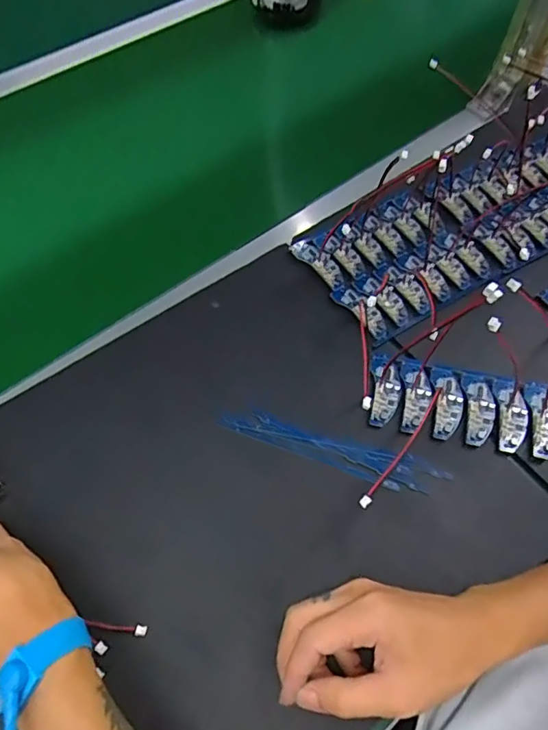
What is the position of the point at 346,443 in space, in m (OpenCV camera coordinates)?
(0.060, 0.065, 0.429)

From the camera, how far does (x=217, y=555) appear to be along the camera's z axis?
389 mm

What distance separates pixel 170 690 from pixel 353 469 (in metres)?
0.203

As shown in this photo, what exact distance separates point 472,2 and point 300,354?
83.0 cm

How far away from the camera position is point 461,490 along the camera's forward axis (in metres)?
0.411

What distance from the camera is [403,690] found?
11.78 inches

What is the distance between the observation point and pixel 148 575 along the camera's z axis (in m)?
0.379

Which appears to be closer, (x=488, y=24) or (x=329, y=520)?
(x=329, y=520)

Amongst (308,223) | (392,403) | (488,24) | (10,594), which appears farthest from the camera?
(488,24)

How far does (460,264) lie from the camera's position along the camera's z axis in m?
0.510

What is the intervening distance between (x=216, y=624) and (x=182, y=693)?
4.6 cm

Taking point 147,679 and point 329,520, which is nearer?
point 147,679

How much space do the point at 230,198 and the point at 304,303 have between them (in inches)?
25.18

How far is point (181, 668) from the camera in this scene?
13.96 inches

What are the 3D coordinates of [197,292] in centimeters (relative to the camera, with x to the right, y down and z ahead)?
(-7.4, -7.1, 50.1)

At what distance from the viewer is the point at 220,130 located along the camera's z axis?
37.66 inches

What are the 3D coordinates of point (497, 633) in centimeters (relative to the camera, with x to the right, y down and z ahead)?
(13.6, 16.3, 31.5)

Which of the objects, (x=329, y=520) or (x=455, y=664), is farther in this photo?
(x=329, y=520)

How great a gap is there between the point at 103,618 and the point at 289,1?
2.489 ft

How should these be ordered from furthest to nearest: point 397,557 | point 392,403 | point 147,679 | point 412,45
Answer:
point 412,45
point 392,403
point 397,557
point 147,679

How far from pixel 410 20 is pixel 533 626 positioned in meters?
1.172

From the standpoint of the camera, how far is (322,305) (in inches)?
19.49

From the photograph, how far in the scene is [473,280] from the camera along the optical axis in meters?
0.504
